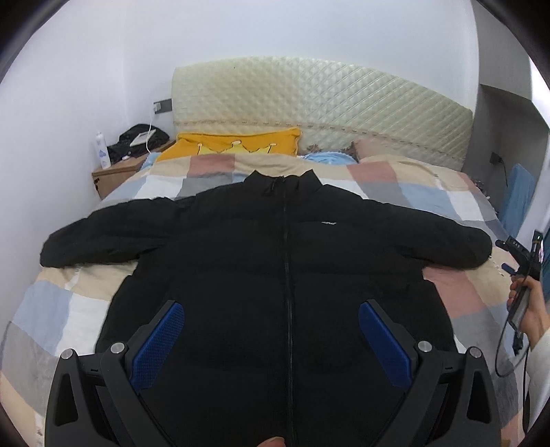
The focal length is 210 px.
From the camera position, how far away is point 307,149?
3.331 feet

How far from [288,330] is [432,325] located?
24.4cm

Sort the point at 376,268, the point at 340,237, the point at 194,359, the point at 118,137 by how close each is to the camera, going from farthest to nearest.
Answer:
the point at 118,137
the point at 340,237
the point at 376,268
the point at 194,359

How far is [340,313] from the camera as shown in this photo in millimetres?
286

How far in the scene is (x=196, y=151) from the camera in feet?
2.653

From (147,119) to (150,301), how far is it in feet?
4.548

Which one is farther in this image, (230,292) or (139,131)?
(139,131)

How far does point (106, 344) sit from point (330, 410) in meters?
0.314

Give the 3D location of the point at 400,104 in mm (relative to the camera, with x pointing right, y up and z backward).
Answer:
(659, 699, -770)

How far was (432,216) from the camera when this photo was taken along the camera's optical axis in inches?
18.10

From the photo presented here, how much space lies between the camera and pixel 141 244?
396 millimetres

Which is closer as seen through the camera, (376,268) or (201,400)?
(201,400)

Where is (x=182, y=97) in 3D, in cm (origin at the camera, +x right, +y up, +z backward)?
(-49.8, 78.2, -89.3)

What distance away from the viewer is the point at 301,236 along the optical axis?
42.8 cm

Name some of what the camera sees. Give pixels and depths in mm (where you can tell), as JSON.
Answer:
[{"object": "nightstand", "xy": [117, 173], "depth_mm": 874}, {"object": "bed", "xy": [68, 309]}]

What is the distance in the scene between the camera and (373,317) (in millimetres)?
93

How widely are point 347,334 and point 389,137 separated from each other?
1.055m

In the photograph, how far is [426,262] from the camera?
0.399 metres
